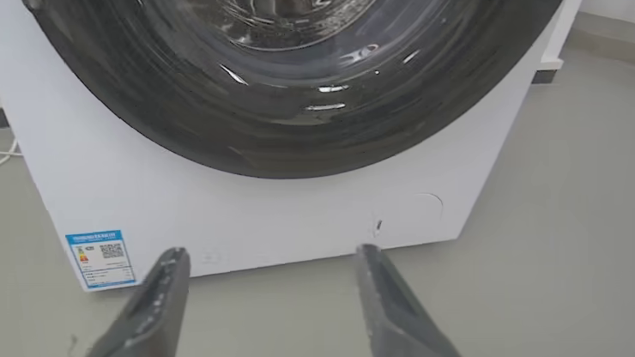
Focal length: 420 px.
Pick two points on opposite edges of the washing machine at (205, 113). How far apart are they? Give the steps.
Actual span ≈ 60.1 cm
Opposite edges: (6, 113), (517, 113)
Span in the image = 517 − 6 = 511 px
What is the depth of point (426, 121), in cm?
46.5
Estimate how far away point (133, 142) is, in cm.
46.2
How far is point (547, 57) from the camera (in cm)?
118.8
